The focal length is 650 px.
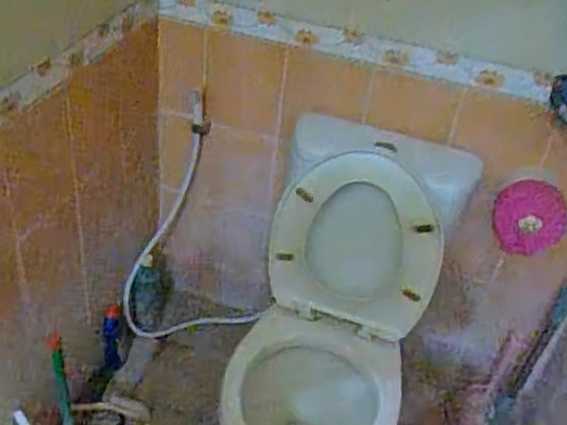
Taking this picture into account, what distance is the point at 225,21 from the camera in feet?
4.73

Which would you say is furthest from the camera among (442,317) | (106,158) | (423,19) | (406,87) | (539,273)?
(442,317)

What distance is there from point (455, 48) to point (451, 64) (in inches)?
1.74

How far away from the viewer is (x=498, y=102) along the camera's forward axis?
1.39m

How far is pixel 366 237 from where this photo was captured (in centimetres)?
135.4

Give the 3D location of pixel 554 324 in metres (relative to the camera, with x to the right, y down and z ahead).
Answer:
(0.642, 0.265, 1.563)

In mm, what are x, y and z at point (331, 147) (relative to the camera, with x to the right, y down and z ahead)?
(96, -131, 1303)

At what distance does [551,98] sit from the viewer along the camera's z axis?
1.34 metres

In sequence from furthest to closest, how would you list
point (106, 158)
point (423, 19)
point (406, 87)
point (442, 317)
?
point (442, 317) > point (406, 87) > point (423, 19) > point (106, 158)

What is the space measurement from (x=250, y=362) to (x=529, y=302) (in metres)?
0.71

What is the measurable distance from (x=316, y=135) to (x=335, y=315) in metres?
0.40

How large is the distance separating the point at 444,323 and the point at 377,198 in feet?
1.96

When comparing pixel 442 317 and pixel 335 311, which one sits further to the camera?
pixel 442 317

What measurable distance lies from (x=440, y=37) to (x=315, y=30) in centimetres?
25.3

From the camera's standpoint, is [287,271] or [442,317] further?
[442,317]

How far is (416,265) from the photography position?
1333 mm

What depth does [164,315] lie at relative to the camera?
5.889 ft

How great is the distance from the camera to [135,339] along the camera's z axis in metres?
1.81

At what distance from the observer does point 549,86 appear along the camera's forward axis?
1.33 meters

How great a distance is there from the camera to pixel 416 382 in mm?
1814

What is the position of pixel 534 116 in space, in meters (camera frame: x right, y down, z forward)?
(0.528, -0.201, 1.372)

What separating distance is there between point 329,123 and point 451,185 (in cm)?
28.0

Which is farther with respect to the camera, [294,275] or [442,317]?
[442,317]
